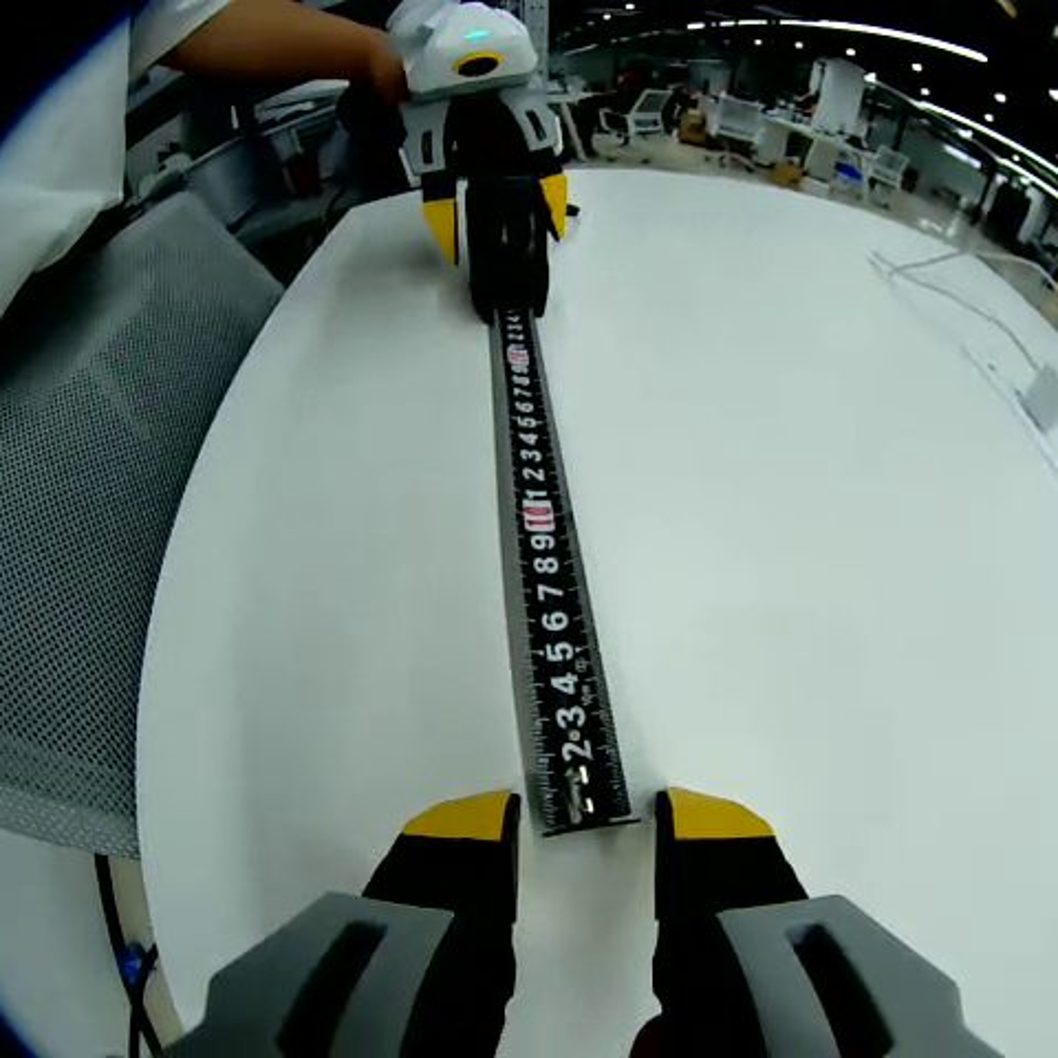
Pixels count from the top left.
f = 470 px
Input: Let's figure out how wide the tape measure at 560,677 is. I need it in cm. Tell me briefly.
Output: 2.6 centimetres
Input: What's the distance from my viewpoint to the tape measure at 560,677 (cm)? Tell me briefly.
Output: 13.7 centimetres, roughly.
